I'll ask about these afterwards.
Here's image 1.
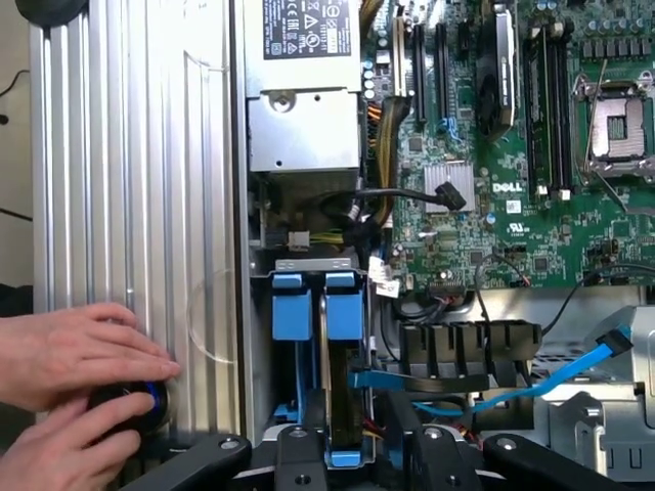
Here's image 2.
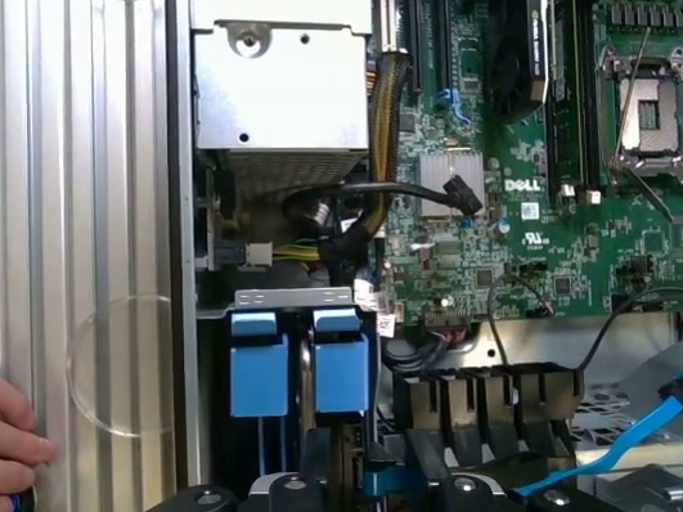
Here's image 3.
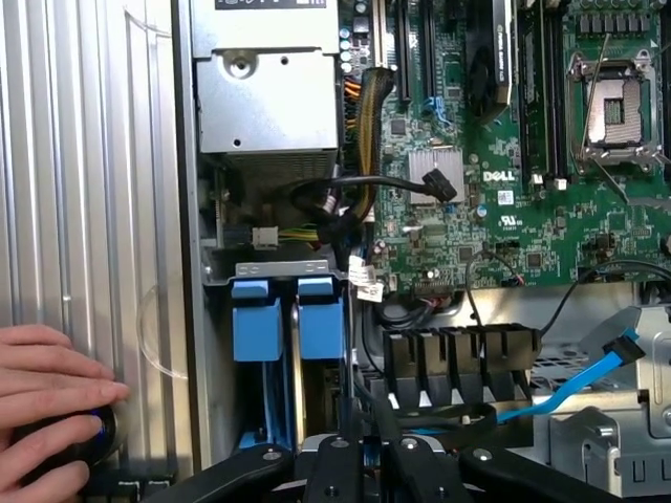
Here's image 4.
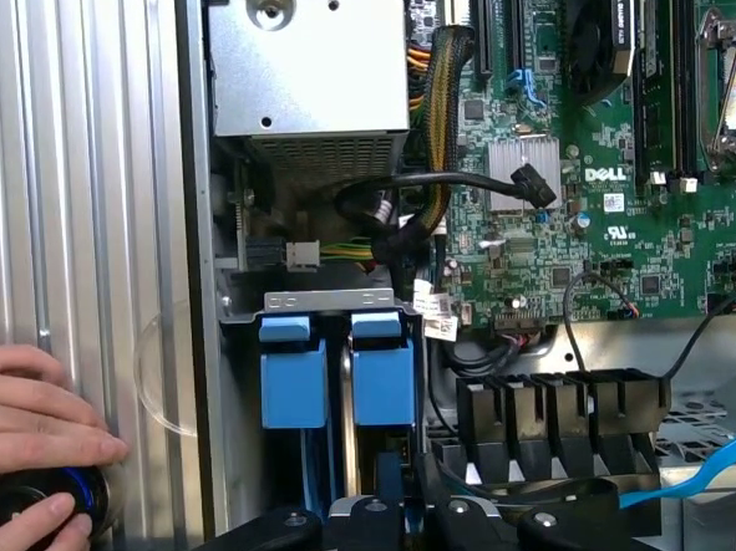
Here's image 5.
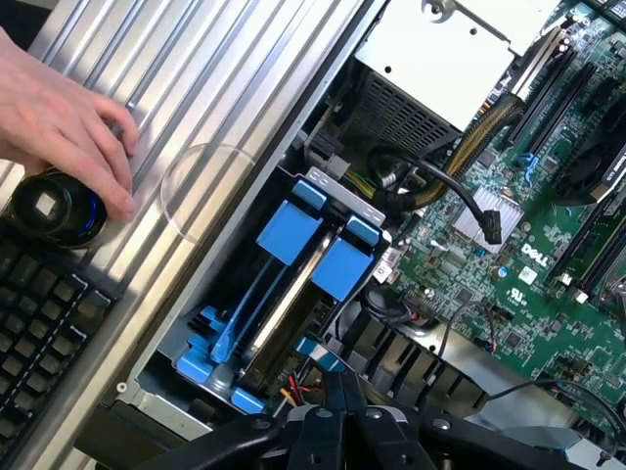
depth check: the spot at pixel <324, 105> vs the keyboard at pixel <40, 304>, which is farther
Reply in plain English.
Comparing how far the spot at pixel <324, 105> and the keyboard at pixel <40, 304> are from the camera, the farther is the keyboard at pixel <40, 304>.

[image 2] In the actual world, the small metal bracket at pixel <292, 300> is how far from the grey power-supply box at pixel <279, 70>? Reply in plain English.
The direct distance between the small metal bracket at pixel <292, 300> and the grey power-supply box at pixel <279, 70> works out to 0.086 m.

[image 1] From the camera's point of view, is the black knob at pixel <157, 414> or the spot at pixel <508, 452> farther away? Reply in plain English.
Between the spot at pixel <508, 452> and the black knob at pixel <157, 414>, the more distant from the lens is the black knob at pixel <157, 414>.

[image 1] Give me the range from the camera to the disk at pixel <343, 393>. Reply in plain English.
From the lens, the disk at pixel <343, 393> is about 0.243 m away.

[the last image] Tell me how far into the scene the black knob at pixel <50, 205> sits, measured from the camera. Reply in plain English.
From the lens, the black knob at pixel <50, 205> is about 0.305 m away.

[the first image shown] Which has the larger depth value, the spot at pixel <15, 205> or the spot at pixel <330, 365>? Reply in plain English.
Between the spot at pixel <15, 205> and the spot at pixel <330, 365>, the one lying at greater depth is the spot at pixel <15, 205>.

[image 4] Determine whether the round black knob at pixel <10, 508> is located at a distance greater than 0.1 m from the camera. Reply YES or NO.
YES

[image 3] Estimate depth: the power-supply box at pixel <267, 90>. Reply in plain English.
The estimated depth of the power-supply box at pixel <267, 90> from the camera is 0.189 m.

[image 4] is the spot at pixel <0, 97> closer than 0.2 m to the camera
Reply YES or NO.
NO

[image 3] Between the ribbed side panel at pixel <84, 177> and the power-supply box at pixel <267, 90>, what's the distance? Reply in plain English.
Between the ribbed side panel at pixel <84, 177> and the power-supply box at pixel <267, 90>, the distance is 0.249 m.

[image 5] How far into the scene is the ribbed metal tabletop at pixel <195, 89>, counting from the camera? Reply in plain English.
The ribbed metal tabletop at pixel <195, 89> has a depth from the camera of 0.347 m.

